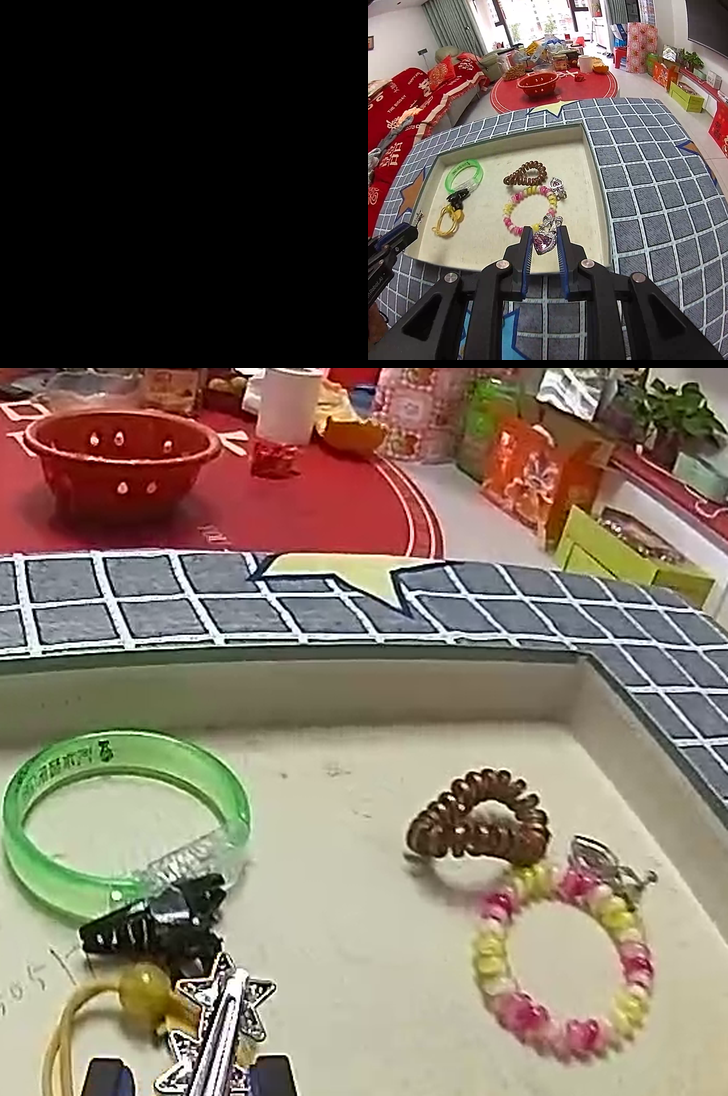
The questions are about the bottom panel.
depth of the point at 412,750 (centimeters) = 31.7
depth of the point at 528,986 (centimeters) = 23.6
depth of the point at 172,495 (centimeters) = 71.0
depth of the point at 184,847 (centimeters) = 22.4
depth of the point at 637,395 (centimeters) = 229.2
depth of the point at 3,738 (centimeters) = 25.6
